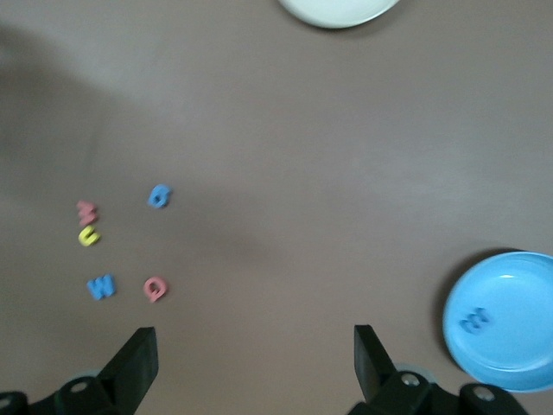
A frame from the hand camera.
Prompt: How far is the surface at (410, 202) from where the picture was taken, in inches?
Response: 18.5 inches

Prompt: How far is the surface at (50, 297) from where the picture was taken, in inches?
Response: 21.1 inches

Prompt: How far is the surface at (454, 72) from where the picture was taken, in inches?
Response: 17.8 inches

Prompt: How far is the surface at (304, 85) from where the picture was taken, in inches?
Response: 18.5 inches

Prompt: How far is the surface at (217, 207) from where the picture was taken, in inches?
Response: 19.5 inches

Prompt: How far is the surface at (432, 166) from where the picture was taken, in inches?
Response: 18.3 inches

